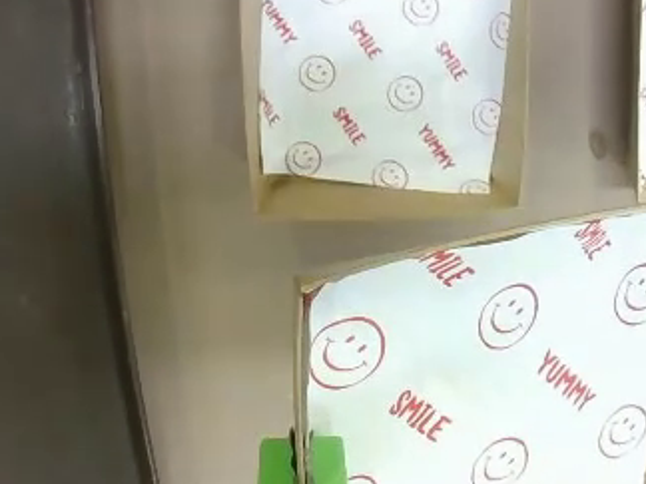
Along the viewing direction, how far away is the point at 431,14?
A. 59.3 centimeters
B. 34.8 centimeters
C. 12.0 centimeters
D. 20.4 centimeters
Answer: B
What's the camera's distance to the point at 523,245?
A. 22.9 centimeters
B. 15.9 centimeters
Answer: B
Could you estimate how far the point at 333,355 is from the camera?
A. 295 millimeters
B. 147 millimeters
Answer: B
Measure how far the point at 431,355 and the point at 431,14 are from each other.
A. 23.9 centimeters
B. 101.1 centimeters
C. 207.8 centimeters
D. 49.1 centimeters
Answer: A
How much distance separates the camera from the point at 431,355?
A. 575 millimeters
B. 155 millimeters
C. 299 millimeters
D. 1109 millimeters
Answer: B
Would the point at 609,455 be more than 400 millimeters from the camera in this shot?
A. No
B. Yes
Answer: A
